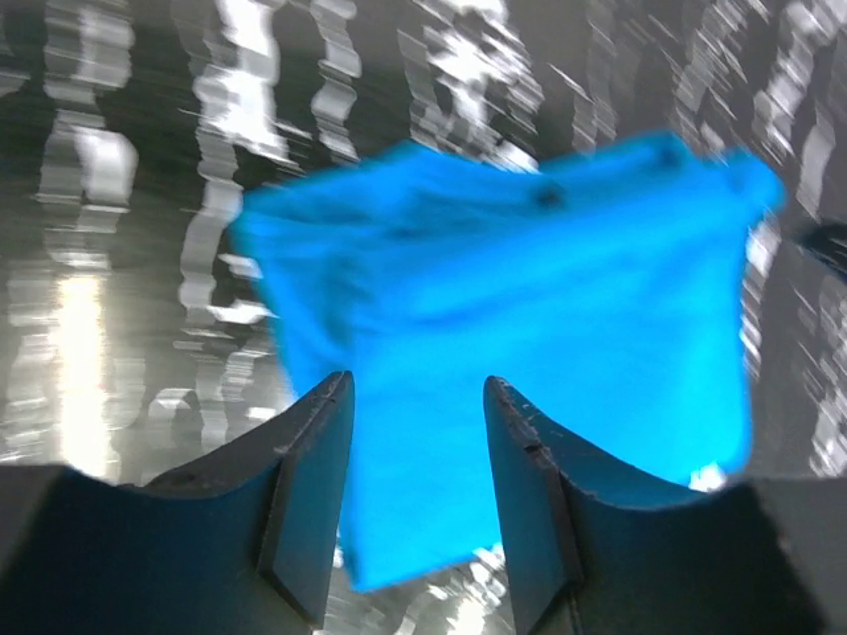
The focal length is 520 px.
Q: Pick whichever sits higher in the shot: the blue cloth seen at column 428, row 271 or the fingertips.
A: the blue cloth seen at column 428, row 271
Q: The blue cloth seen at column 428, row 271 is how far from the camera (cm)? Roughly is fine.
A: 23 cm
